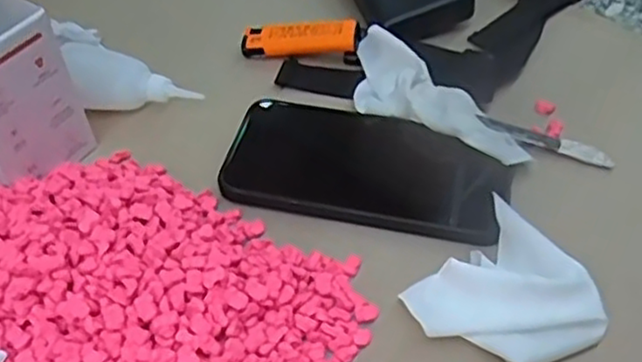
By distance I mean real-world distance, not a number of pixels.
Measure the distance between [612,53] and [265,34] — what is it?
0.24 m

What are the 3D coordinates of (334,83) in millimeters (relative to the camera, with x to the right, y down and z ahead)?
(9, -64, 464)

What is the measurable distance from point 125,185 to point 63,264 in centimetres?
6.6

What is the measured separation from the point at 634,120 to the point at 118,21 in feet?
1.21

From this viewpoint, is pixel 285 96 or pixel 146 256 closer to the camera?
pixel 146 256

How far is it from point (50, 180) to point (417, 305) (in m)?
0.21

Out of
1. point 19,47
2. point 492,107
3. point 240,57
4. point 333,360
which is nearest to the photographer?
point 333,360

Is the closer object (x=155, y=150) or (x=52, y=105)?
(x=52, y=105)

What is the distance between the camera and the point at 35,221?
340 mm

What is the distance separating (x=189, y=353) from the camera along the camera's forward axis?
30.8cm

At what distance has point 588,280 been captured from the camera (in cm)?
33.0

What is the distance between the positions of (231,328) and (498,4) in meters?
0.33

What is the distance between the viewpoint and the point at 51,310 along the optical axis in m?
0.32

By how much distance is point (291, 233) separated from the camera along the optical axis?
385 millimetres

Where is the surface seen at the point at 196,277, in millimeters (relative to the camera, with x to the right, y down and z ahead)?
(-59, 46, 329)

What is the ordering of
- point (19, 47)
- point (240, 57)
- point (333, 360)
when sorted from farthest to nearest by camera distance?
point (240, 57) → point (19, 47) → point (333, 360)

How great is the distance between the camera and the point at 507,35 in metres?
0.48

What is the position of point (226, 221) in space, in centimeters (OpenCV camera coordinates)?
(-5.2, 2.3, 38.6)

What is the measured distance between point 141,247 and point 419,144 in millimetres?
179

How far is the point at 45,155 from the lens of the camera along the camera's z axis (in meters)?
0.40

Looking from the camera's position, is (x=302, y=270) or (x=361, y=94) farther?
(x=361, y=94)

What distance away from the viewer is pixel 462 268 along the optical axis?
34.1 cm

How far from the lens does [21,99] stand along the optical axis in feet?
1.22
